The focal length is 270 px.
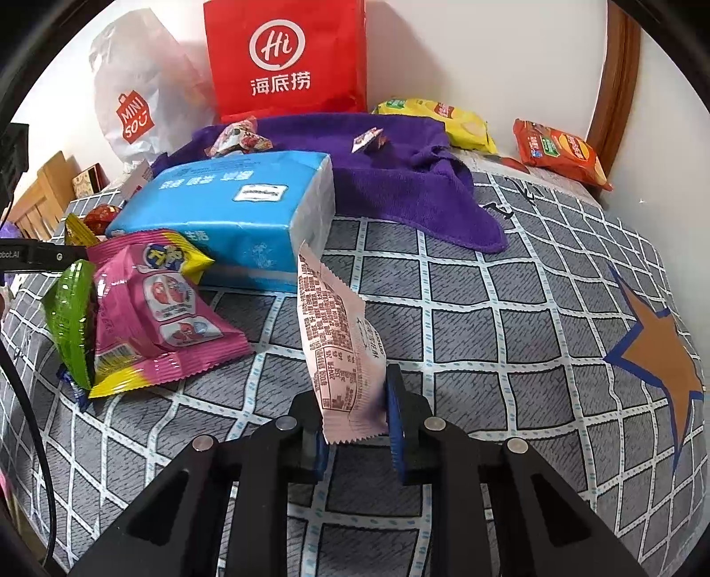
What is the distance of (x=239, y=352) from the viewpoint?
0.121m

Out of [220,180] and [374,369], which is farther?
[220,180]

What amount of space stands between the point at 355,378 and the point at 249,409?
0.202 ft

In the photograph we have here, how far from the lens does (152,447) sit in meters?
0.091

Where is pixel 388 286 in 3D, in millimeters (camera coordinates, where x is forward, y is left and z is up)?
(162, -17, 9)

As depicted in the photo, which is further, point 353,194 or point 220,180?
point 353,194

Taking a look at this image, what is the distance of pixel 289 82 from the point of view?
0.283 meters

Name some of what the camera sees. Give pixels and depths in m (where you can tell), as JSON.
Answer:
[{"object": "orange chip bag", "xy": [559, 151], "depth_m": 0.304}, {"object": "pink printed wrapper", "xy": [337, 337], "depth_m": 0.094}, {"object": "purple towel", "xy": [400, 178], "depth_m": 0.179}, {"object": "red paper bag", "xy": [284, 58]}, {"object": "yellow chip bag", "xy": [442, 116], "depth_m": 0.318}]

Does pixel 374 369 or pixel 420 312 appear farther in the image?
pixel 420 312

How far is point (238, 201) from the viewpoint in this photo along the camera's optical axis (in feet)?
0.408

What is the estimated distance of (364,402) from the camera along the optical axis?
0.090 metres

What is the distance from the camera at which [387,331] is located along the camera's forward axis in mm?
143

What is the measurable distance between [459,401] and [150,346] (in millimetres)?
150

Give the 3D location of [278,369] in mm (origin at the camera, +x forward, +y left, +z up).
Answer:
(129, 40, -33)

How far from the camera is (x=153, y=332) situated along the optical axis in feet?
0.325

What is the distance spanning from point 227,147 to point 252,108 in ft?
0.519

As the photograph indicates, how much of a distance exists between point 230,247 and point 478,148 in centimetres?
35.1

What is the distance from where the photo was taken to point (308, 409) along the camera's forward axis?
86mm
